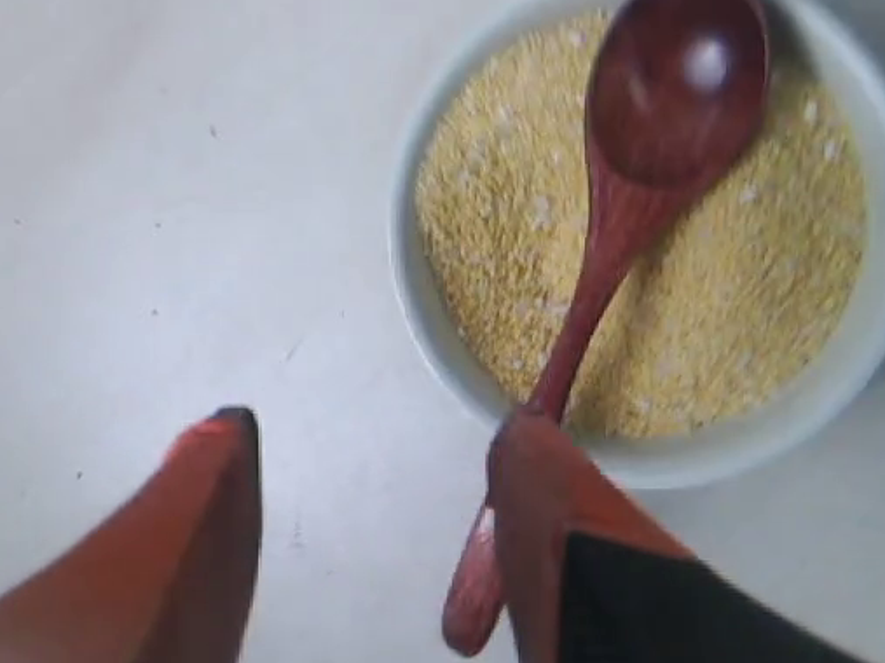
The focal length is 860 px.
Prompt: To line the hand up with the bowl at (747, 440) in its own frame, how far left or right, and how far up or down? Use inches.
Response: right: 3.4 and down: 1.8

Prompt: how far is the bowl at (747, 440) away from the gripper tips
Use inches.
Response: 4.9

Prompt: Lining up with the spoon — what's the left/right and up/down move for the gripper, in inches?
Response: right: 2.7 and up: 1.3

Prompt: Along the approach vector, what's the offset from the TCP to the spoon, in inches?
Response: 4.0

